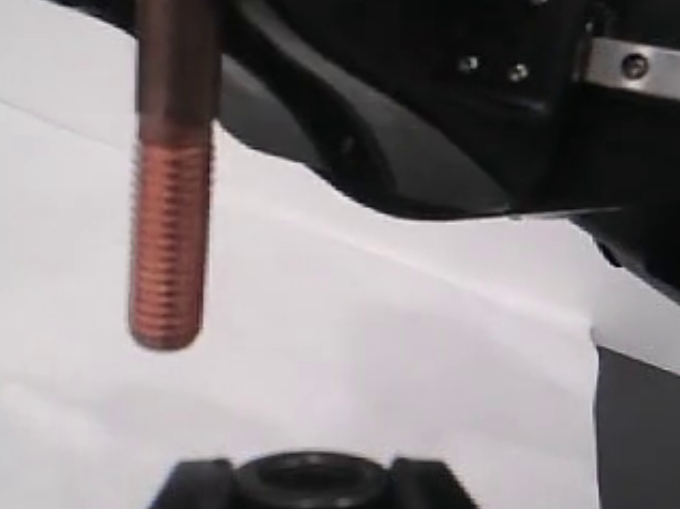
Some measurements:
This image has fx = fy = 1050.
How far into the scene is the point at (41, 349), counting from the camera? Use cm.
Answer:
45.9 centimetres.
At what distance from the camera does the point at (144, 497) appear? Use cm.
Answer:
37.8 centimetres.
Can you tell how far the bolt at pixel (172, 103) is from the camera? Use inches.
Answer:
4.5 inches.
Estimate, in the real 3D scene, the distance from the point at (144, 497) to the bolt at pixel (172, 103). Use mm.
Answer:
289 millimetres.
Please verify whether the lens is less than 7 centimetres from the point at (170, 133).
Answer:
No.
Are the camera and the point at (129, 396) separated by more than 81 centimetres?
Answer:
No.
